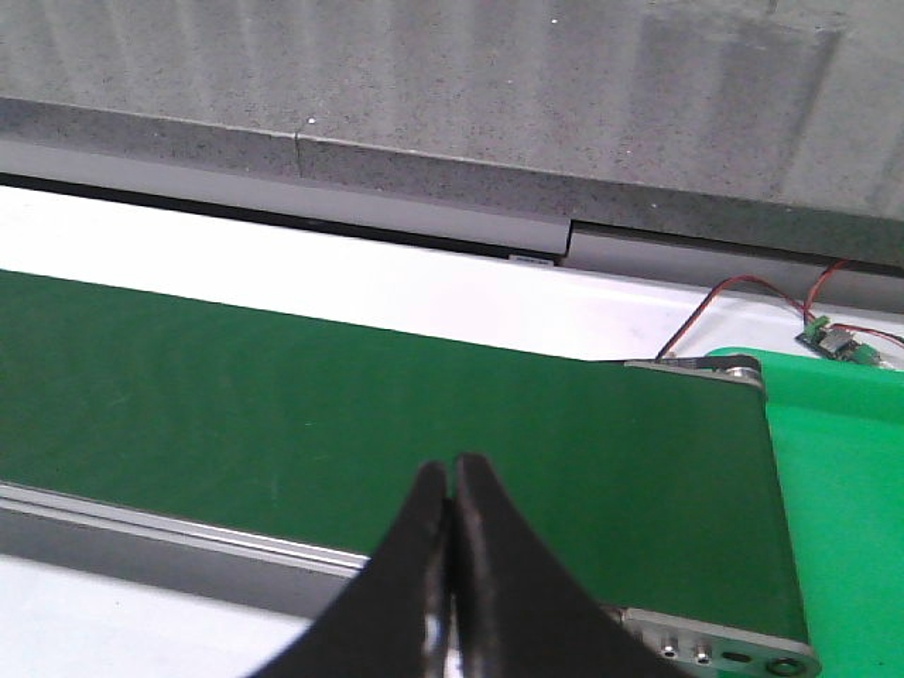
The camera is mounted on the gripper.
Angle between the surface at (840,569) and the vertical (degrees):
89°
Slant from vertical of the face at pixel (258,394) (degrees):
89°
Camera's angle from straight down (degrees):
47°
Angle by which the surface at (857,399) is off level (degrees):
75°
